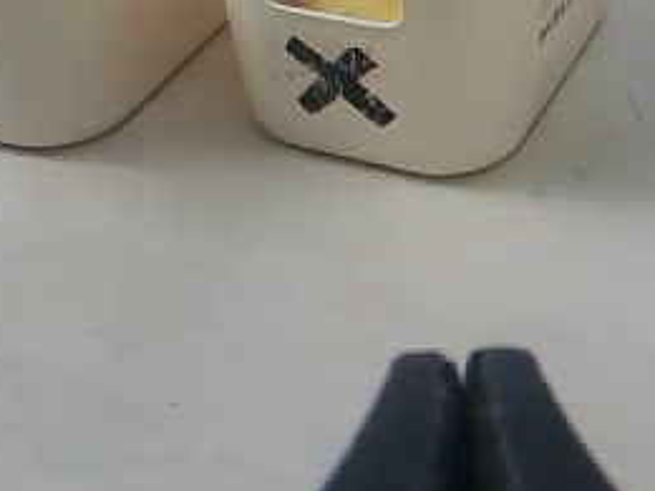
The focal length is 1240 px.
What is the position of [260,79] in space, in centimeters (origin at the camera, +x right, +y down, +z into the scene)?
(-3.4, -8.5, 63.7)

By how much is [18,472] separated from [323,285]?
0.150m

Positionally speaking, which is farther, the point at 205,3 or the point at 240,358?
the point at 205,3

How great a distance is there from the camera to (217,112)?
0.702 m

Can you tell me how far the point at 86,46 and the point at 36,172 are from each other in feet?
0.239

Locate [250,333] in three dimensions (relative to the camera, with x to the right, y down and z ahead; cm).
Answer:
(-3.3, 3.8, 56.0)

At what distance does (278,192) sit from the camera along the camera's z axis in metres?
0.639

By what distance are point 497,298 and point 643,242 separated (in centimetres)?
7.8

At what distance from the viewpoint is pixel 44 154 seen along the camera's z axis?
0.687m

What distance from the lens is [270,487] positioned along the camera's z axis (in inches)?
19.47

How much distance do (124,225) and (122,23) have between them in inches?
4.33

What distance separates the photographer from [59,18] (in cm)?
63.9

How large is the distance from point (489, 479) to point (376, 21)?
1.686 feet

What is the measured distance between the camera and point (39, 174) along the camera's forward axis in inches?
26.50

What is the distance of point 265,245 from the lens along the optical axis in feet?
1.990

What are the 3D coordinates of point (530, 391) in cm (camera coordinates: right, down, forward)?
(1.7, 1.2, 10.7)

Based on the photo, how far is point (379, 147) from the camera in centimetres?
62.7

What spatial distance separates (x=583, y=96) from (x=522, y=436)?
0.600m

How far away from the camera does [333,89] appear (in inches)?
24.16
